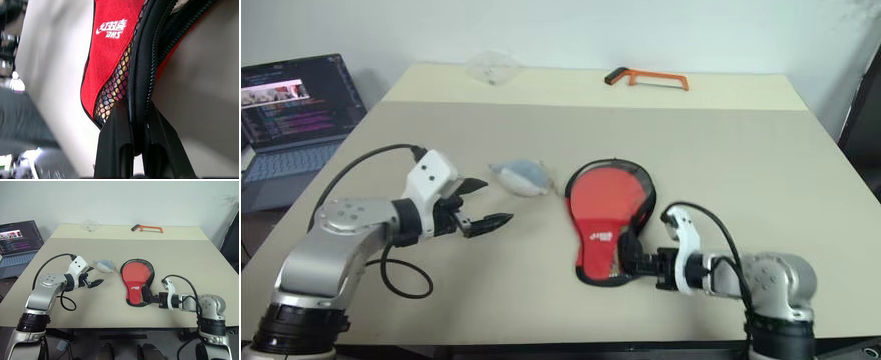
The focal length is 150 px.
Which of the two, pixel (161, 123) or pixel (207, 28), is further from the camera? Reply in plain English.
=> Checking pixel (161, 123) against pixel (207, 28), the farther from the camera turns out to be pixel (207, 28).
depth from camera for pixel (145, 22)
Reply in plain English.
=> The camera sees pixel (145, 22) at a depth of 7.2 cm.
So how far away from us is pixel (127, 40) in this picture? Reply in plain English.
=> The depth of pixel (127, 40) is 10.4 cm.
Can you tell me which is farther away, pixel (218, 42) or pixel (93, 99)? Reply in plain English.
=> Depth comparison of pixel (218, 42) and pixel (93, 99): the farther is pixel (93, 99).
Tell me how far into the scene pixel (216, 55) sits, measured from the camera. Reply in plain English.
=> From where the picture was taken, pixel (216, 55) is about 9.1 cm away.
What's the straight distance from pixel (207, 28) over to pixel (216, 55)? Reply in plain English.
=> Pixel (207, 28) and pixel (216, 55) are 1.8 cm apart.
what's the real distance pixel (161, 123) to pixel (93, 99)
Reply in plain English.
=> Between pixel (161, 123) and pixel (93, 99), the distance is 6.7 cm.
